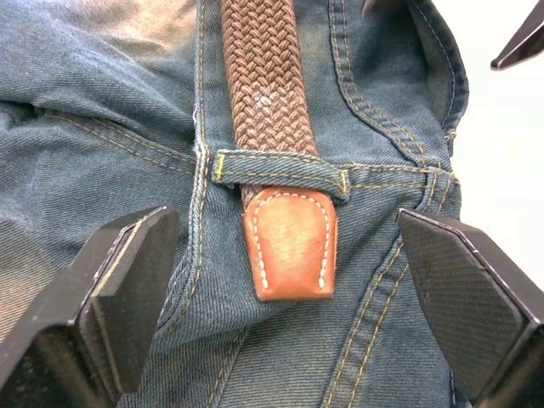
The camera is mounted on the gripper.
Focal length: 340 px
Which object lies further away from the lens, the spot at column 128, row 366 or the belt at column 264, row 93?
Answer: The belt at column 264, row 93 is farther.
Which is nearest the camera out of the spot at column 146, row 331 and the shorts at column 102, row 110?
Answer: Going with the spot at column 146, row 331.
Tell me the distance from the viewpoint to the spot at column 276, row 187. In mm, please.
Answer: Maybe 114 mm.
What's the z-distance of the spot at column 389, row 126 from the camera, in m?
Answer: Roughly 0.148 m from the viewpoint.
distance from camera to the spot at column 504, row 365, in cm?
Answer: It's 6.2 cm away.
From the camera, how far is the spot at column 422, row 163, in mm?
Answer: Roughly 130 mm.
